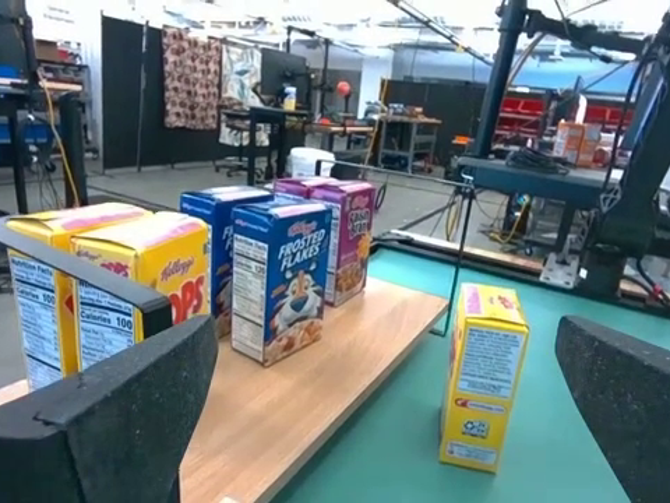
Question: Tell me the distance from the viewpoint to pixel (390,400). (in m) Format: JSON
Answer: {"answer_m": 0.40}

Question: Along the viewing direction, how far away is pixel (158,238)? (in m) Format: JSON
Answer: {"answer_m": 0.25}

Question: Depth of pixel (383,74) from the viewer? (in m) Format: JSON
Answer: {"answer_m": 4.42}

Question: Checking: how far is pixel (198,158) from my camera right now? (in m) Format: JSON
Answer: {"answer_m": 4.98}

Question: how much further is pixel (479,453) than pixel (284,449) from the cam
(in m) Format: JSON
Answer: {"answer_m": 0.05}

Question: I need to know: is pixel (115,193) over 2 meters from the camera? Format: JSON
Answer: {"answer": true}

